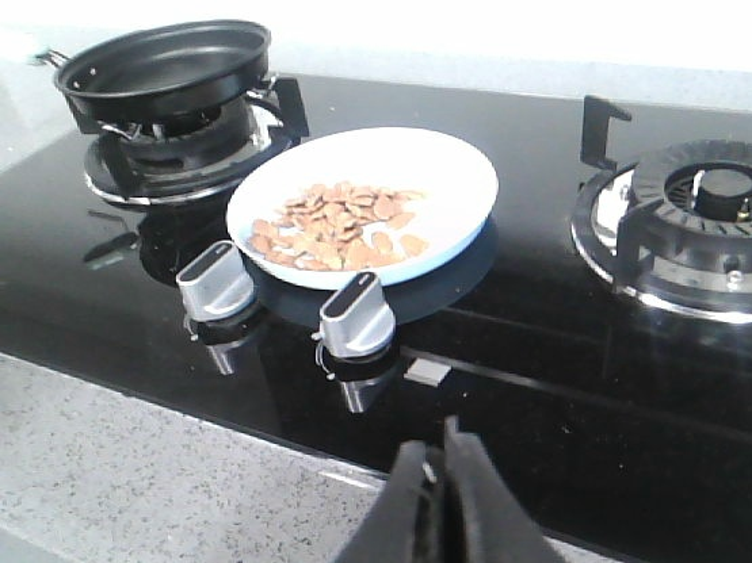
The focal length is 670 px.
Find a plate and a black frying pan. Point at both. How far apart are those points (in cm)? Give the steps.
Plate: pixel (431, 163), depth ~ 50.6 cm
Black frying pan: pixel (152, 75), depth ~ 57.3 cm
Difference across the image ~ 25.4 cm
Depth difference = 57.3 - 50.6 = 6.7 cm
Straight-line distance = sqrt(difference across the image**2 + depth difference**2) = sqrt(25.4**2 + 6.7**2) = 26.3 cm
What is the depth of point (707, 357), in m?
0.35
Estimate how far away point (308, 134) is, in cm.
57.0
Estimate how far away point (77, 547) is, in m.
0.30
